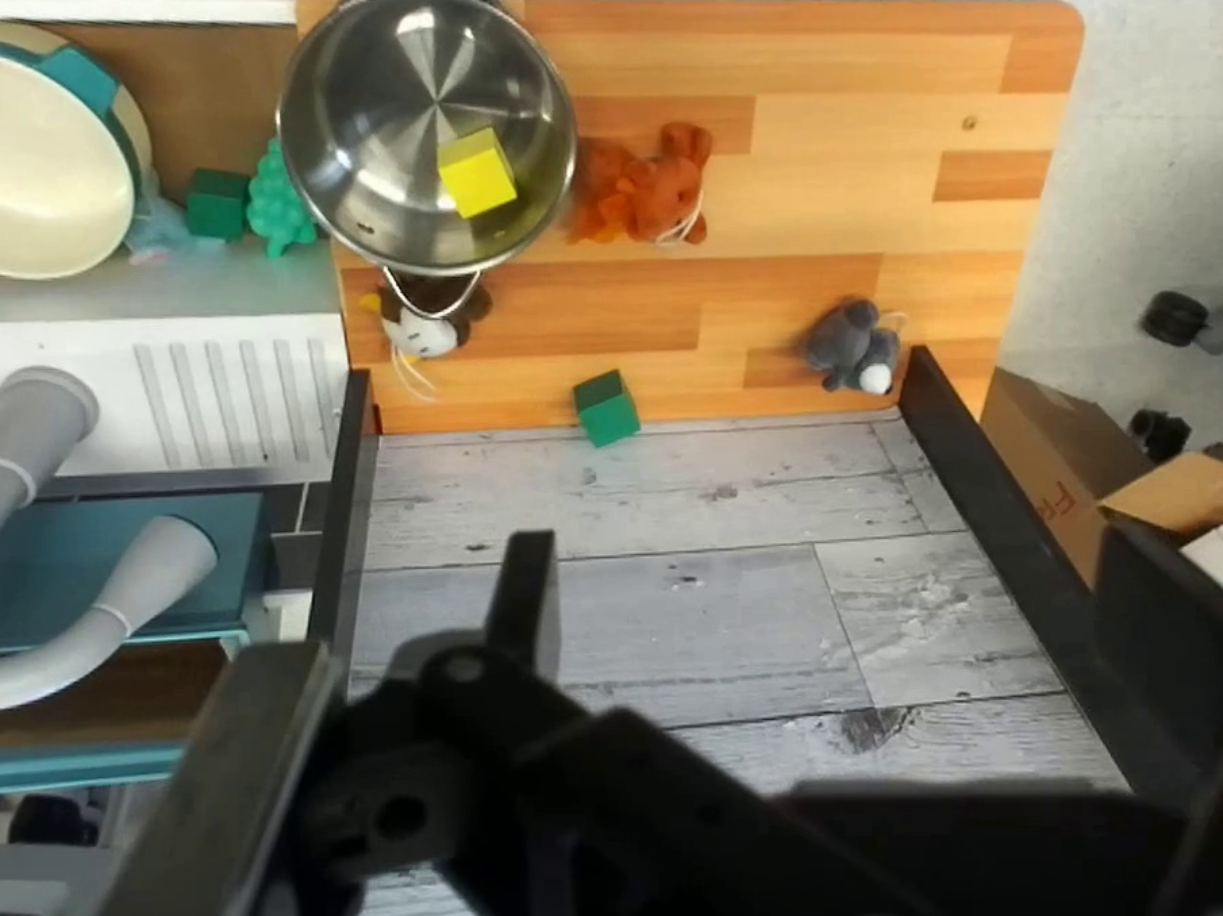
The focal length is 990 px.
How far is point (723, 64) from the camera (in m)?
0.505
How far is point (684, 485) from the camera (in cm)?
59.1
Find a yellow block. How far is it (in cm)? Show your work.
Location: (477, 173)
Opposite edges: (459, 138), (487, 211)
Span in the image = √((487 − 459)² + (211 − 138)²) = 78 px
True span ≈ 3.9 cm
Depth = focal length × true span ÷ span in the image = 990 × 3.9 ÷ 78 = 49.5 cm
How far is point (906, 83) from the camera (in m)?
0.524
